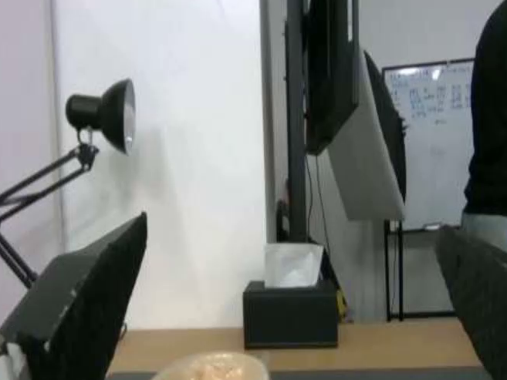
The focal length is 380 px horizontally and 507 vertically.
Estimate the physical length of the black tissue box from the picture. Round it. Reply in plain English.

Somewhere around 20 cm.

